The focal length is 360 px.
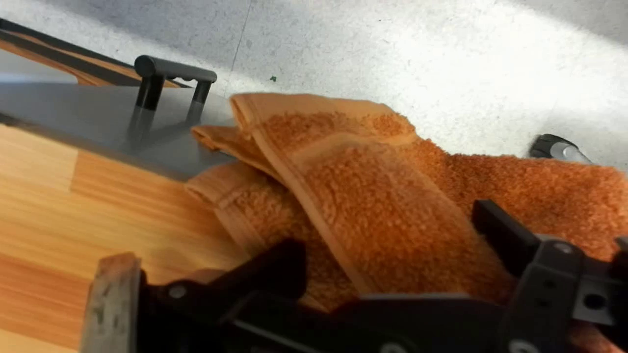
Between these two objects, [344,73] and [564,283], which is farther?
[344,73]

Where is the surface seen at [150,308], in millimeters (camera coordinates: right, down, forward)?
(-40, 33, 89)

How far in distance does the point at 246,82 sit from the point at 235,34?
0.086 metres

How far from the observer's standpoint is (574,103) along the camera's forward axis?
2.358ft

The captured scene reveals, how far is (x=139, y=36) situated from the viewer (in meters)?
0.659

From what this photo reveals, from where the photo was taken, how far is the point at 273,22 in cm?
66.2

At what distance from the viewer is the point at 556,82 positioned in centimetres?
70.8

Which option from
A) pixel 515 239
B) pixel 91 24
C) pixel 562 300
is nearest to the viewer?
pixel 562 300

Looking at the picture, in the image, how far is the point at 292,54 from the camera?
0.678 metres

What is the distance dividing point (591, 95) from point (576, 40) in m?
0.114

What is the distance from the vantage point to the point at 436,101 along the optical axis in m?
0.711

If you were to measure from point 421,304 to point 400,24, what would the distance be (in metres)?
0.673

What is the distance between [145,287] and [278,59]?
63.5 centimetres

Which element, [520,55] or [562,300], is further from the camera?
[520,55]

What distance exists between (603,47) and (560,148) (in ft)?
0.717

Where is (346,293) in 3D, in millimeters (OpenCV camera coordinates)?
(12, 42, 128)

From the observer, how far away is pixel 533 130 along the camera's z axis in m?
0.731

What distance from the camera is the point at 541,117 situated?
725mm

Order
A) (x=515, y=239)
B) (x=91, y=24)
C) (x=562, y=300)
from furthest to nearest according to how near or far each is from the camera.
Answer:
1. (x=91, y=24)
2. (x=515, y=239)
3. (x=562, y=300)

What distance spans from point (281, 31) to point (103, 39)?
325 millimetres

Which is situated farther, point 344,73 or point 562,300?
point 344,73

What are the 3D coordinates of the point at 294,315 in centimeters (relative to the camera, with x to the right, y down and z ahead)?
(-0.4, 3.3, 8.4)

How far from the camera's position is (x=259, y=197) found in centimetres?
13.4
